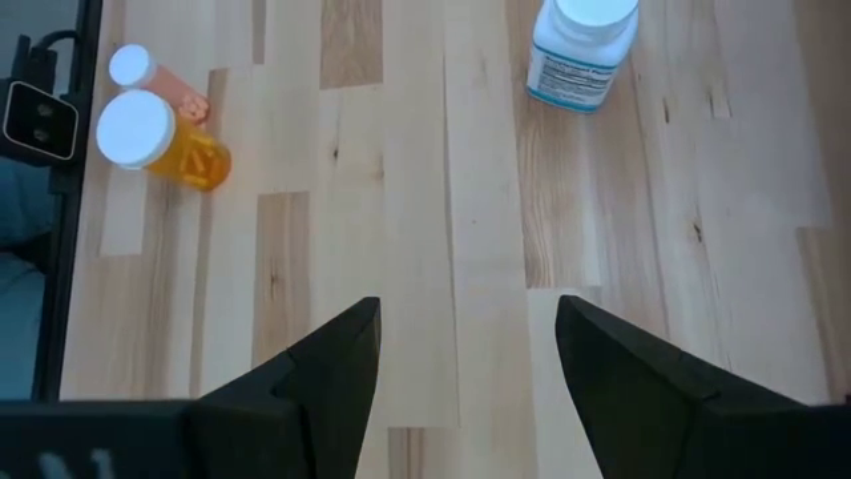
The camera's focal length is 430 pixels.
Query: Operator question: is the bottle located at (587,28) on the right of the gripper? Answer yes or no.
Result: Yes.
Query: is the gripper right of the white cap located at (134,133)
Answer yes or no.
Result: Yes.
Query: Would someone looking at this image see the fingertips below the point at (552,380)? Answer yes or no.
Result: No.
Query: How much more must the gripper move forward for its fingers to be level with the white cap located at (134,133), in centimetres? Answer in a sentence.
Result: Looking down the gripper's axis, the fingertips are behind the white cap located at (134,133) by 15.3 cm.
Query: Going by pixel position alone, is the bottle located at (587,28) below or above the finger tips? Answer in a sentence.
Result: The bottle located at (587,28) appears above the finger tips in the image.
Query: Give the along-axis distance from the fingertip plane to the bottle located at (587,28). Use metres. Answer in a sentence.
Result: The fingertips would draw even with the bottle located at (587,28) after a forward move of 0.127 m.
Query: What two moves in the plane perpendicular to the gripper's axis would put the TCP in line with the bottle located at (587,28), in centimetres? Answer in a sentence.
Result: The in-plane displacement from the gripper axis to the bottle located at (587,28) amounts to 6.1 cm to the right and 8.0 cm up.
